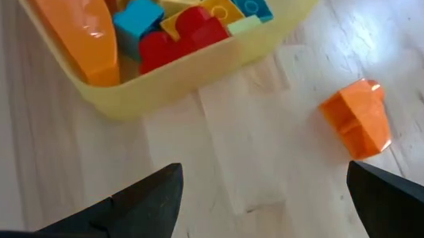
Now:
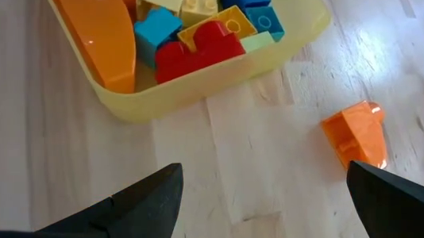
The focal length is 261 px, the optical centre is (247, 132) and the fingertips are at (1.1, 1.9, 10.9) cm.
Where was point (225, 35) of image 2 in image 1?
[207, 19]
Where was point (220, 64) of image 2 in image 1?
[206, 49]
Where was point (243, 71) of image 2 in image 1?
[233, 57]
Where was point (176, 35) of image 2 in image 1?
[159, 24]
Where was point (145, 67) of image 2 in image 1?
[130, 60]
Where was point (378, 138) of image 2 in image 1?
[380, 116]
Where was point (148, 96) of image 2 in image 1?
[132, 87]
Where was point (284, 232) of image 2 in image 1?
[290, 220]
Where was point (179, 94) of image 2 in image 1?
[167, 85]
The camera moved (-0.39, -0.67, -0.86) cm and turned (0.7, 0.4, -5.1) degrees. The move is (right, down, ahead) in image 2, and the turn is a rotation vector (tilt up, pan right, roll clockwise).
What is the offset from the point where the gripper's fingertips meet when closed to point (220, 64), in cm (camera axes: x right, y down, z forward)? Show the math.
Same point in image 1: (206, 49)
Lens distortion: small
Without the rotation = (206, 49) rotated by (-0.7, -0.4, 5.1) degrees = (212, 49)
Parallax in y = 49 − 64 = -15 px
Pixels from centre = 49 − 132 = -83 px
Depth = (focal length × move down − pixels from centre × move ahead) / parallax = (261 × (-0.67) − (-83) × (-0.86)) / (-15) = (-174.87 − 71.38) / (-15) = -246.25 / (-15) = 16.4 cm
Right of the camera = (x − centre x) × depth / focal length = (220 − 247) × 16.4 / 261 = -1.7 cm
Down from the camera = (y − centre y) × depth / focal length = (64 − 132) × 16.4 / 261 = -4.3 cm
From the fingertips = (right, down, depth) − fingertips = (-1.7, -4.3, 16.4) − (1.1, 1.9, 10.9) = (-2.8, -6.2, 5.5) cm
If I closed now, would that point be between the fingertips? no
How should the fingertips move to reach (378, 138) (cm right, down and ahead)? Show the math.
Same point in image 1: (380, 116)
Lens distortion: small
Without the rotation = (380, 116) rotated by (-0.7, -0.4, 5.1) degrees = (378, 131)
Parallax in y = 131 − 138 = -7 px, too small to triangulate
Estimated depth ≈ 23.7 cm
Right of the camera = (x − centre x) × depth / focal length = (378 − 247) × 23.7 / 261 = 11.9 cm
Down from the camera = (y − centre y) × depth / focal length = (138 − 132) × 23.7 / 261 = 0.5 cm
From the fingertips = (right, down, depth) − fingertips = (11.9, 0.5, 23.7) − (1.1, 1.9, 10.9) = (10.8, -1.4, 12.8) cm
If I closed now, would that point be between the fingertips? no
